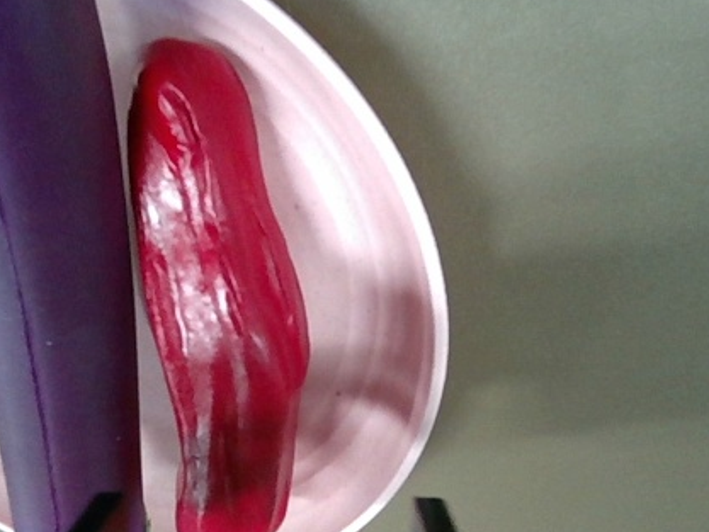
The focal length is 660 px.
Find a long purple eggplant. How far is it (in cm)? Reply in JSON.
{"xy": [9, 192], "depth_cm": 12.3}
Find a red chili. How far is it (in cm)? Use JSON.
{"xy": [218, 311], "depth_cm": 14.3}
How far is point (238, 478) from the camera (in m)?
0.16
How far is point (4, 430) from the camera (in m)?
0.16
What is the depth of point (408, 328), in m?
0.16
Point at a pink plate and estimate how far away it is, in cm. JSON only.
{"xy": [383, 252], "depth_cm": 15.4}
